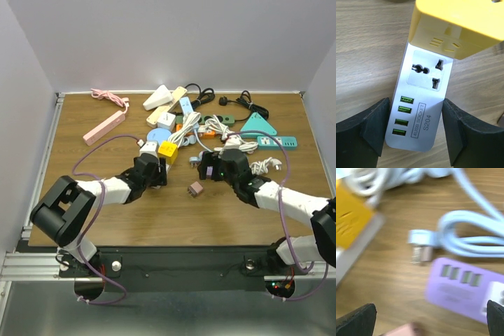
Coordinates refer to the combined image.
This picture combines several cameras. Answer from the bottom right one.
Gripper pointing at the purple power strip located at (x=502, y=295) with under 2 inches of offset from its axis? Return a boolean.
False
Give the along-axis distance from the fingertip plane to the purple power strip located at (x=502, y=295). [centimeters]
2.8 centimeters.
